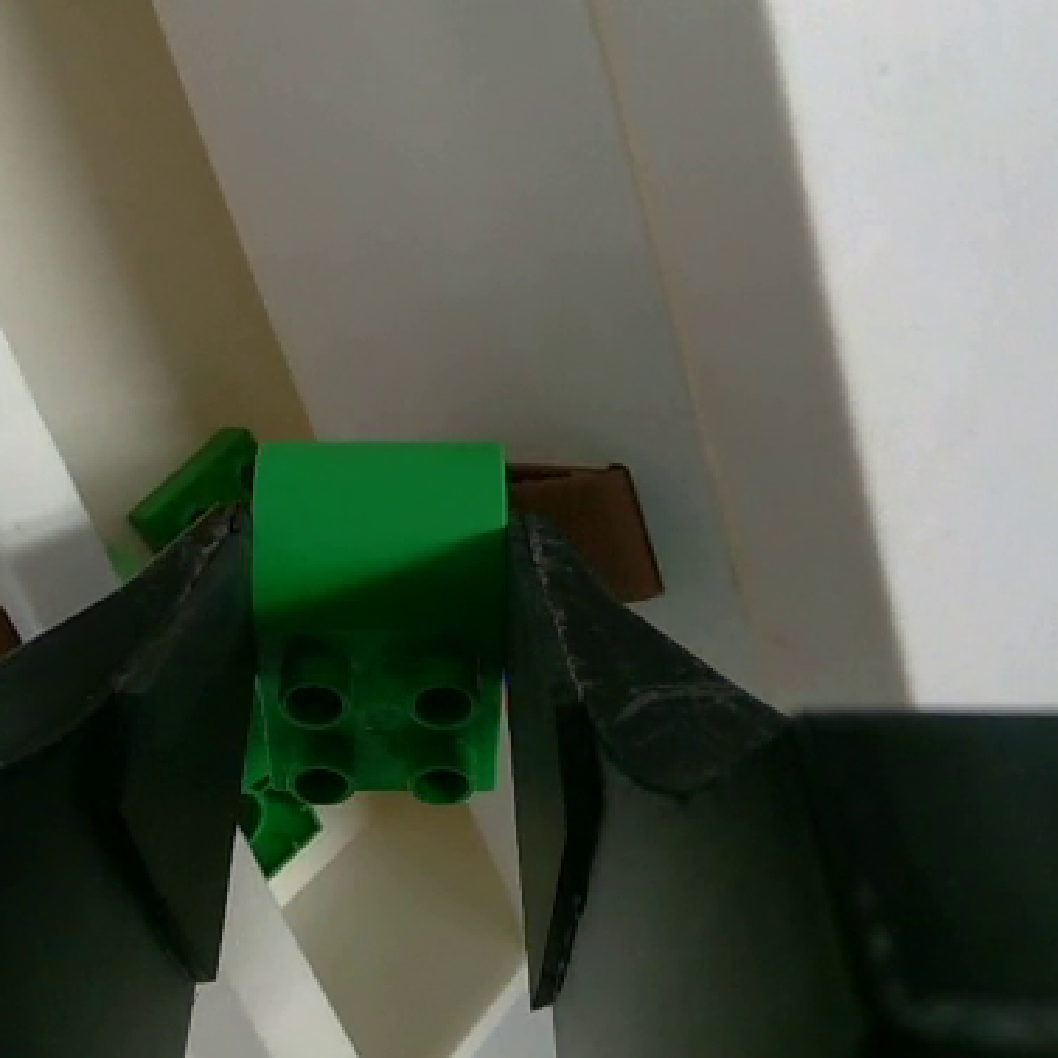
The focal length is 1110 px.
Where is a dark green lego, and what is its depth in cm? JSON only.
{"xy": [377, 540], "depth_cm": 12.7}
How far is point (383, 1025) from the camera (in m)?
0.22
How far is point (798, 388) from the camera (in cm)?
12.2
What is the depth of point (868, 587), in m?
0.13
